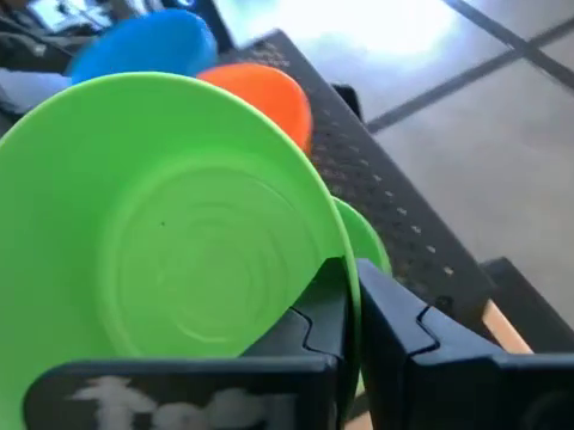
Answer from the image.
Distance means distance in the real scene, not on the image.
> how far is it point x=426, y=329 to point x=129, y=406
0.049 m
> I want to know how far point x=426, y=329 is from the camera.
0.066 m
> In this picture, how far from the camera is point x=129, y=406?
0.036 m
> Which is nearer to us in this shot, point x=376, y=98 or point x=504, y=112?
point x=504, y=112
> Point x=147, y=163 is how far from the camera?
0.137 m
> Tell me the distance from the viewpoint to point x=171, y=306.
0.146 m
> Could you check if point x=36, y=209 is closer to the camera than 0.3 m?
yes
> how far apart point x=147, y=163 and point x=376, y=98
1.671 m
